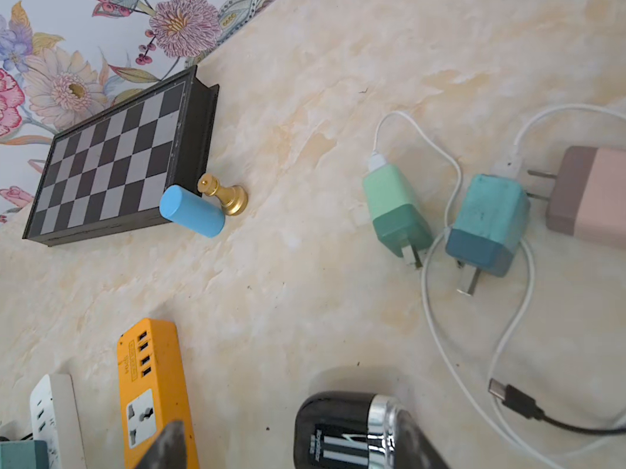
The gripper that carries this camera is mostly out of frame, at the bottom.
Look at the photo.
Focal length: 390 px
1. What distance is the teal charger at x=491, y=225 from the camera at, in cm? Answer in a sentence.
It's 20.8 cm away.
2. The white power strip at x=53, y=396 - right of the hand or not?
No.
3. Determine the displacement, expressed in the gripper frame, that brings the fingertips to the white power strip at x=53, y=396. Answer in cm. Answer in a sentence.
Move 25.3 cm left, 25.2 cm down and 23.5 cm forward.
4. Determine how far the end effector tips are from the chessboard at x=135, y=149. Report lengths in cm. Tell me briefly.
Approximately 42.8 cm.
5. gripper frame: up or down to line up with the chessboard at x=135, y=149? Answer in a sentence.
In the end effector's frame, the vertical direction toward the chessboard at x=135, y=149 is down.
